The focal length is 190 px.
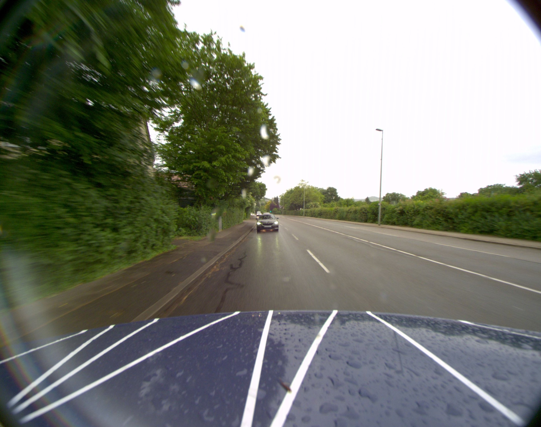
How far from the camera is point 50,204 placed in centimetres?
322

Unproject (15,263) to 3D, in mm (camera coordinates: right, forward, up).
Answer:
(-3834, 2848, -722)

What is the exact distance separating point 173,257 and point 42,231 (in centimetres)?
388

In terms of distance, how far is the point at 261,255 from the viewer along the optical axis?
7.50m

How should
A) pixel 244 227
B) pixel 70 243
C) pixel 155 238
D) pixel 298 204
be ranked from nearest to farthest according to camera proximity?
1. pixel 70 243
2. pixel 155 238
3. pixel 244 227
4. pixel 298 204

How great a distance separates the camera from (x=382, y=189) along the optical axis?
2035 cm

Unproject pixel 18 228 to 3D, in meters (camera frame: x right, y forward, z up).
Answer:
(-3.74, 2.81, -0.19)

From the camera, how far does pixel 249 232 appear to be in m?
15.3

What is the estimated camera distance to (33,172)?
3.60 m

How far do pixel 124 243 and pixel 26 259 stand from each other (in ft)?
5.86

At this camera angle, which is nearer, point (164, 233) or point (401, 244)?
point (164, 233)

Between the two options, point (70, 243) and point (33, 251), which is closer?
point (33, 251)

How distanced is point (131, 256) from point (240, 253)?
3.77m

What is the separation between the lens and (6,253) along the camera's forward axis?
2734 millimetres

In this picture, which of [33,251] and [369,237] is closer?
[33,251]

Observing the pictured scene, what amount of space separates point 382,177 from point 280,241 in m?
15.6

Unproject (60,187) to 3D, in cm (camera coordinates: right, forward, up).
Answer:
(-379, 341, 50)

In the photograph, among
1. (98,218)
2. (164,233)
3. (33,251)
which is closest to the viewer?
(33,251)

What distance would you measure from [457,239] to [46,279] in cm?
1716

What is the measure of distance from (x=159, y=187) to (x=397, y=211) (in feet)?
73.1

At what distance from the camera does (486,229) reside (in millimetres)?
11885

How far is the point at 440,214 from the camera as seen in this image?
1518 cm

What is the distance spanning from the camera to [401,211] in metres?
19.5
